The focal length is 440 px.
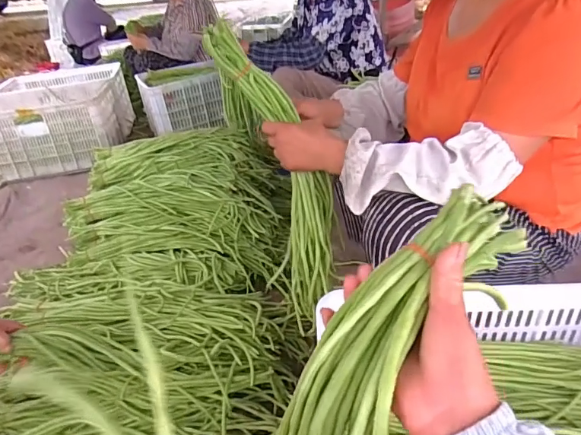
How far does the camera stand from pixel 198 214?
1.282 meters

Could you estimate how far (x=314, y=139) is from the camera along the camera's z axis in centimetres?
69.8

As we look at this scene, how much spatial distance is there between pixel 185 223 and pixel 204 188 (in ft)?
0.390

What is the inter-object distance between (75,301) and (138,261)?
0.600 feet

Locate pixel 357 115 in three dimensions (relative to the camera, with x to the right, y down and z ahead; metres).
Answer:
(0.144, -0.219, 0.943)

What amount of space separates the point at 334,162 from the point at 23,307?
0.888 metres

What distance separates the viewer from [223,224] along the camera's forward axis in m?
1.251

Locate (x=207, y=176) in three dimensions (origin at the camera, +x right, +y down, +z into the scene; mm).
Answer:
(-249, -125, 1316)

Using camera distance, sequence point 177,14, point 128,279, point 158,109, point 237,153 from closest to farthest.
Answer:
point 128,279, point 237,153, point 158,109, point 177,14

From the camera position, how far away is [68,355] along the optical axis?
0.840 m

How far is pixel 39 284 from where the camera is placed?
1162mm

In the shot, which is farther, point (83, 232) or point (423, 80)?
point (83, 232)

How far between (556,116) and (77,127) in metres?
1.869

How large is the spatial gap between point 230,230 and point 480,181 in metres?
0.752

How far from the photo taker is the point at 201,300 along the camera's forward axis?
0.976 metres

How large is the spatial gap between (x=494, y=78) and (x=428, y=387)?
0.529 m

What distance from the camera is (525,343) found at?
0.733m

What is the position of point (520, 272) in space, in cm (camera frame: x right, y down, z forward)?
(41.3, 9.9, 78.4)

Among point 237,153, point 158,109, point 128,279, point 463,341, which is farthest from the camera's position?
point 158,109

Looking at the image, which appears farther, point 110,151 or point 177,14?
point 177,14

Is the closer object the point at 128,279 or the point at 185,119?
the point at 128,279

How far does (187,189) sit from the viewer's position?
1.292 m

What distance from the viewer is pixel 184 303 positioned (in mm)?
969
